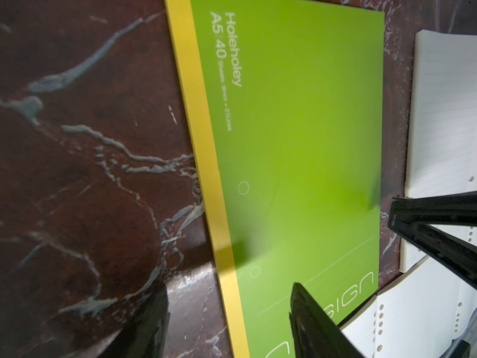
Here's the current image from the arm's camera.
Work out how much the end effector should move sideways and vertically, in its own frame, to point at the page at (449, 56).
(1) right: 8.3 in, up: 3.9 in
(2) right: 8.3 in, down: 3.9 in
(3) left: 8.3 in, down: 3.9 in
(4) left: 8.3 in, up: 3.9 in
1
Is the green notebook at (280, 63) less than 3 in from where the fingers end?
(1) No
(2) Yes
1
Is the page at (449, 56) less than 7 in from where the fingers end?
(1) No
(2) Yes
1
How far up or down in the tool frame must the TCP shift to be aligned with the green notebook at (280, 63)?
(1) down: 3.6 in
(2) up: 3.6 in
2
